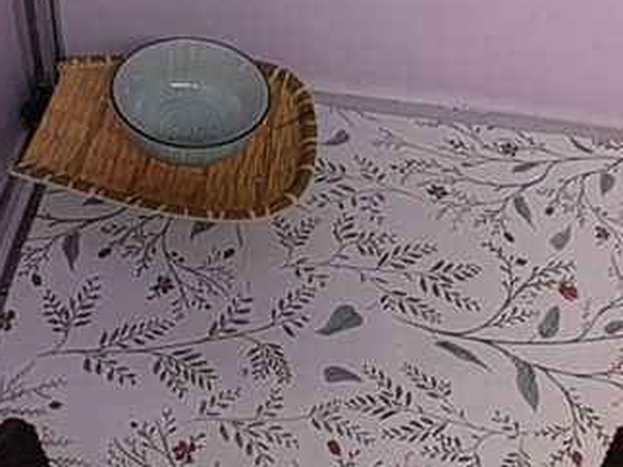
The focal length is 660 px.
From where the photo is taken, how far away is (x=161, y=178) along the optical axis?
459 mm

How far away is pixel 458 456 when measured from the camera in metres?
0.376

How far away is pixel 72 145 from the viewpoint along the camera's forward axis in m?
0.454

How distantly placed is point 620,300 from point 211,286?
30.0cm

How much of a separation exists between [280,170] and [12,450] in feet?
1.261

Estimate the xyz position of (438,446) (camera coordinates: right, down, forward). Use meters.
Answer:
(0.075, 0.130, 0.379)

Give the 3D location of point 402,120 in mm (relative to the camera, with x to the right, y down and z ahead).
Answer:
(77, -96, 551)

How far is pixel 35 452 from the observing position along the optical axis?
100mm

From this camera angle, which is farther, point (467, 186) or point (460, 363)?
point (467, 186)

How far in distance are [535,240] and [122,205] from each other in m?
0.310

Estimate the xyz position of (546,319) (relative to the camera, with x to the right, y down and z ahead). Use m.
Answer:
(0.165, 0.064, 0.445)

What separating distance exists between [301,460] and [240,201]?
0.593 ft

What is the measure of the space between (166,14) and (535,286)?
1.204ft

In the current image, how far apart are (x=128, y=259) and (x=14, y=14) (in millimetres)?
232

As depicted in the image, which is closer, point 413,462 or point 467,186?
point 413,462

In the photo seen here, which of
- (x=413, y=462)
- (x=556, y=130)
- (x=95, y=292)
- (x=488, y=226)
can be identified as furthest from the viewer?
(x=556, y=130)

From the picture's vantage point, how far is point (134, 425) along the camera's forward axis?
362mm

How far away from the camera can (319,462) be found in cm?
36.5

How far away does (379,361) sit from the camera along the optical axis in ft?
1.346

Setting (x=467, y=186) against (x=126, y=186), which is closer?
(x=126, y=186)

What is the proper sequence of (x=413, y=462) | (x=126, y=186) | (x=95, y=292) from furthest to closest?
(x=126, y=186), (x=95, y=292), (x=413, y=462)

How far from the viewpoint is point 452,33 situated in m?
0.529

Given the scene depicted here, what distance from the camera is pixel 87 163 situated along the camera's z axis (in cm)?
44.7
